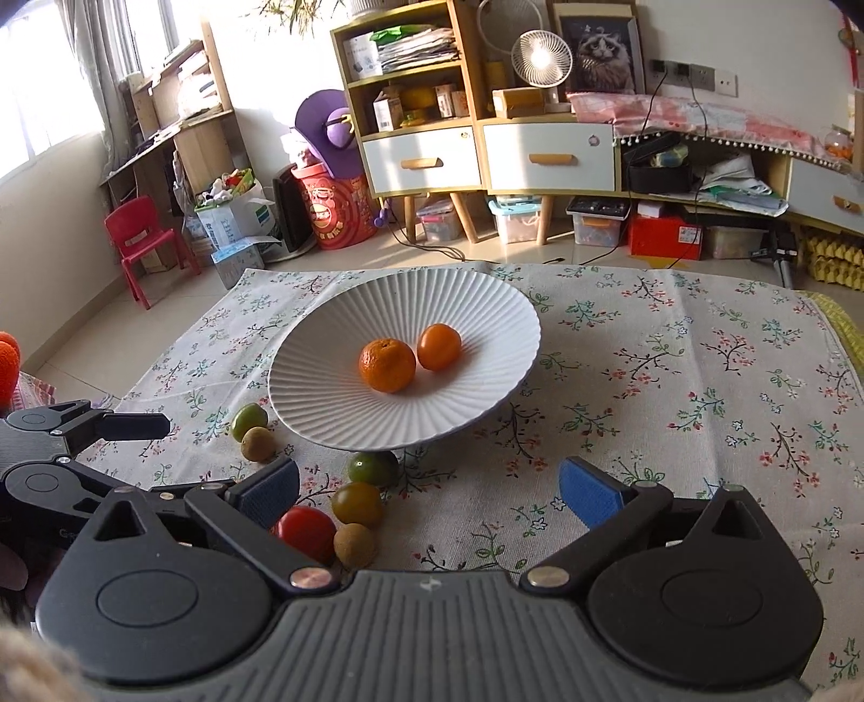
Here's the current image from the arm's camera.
> After releasing the red tomato at (307, 530), which way in the camera image should the wrist move to get to the orange tomato at (439, 347), right or left?
Right
> If a loop walks image rows from top to bottom, which of the green fruit at (376, 468) or the orange tomato at (439, 347) does it hit first?
The orange tomato
> Which way, right or left in the image, would the red tomato at (307, 530) be shoved if the orange tomato at (439, 347) were pushed straight into it?
Left
> Would a camera move just long enough to touch the orange tomato at (439, 347) be too short to touch the red tomato at (307, 530)?
No
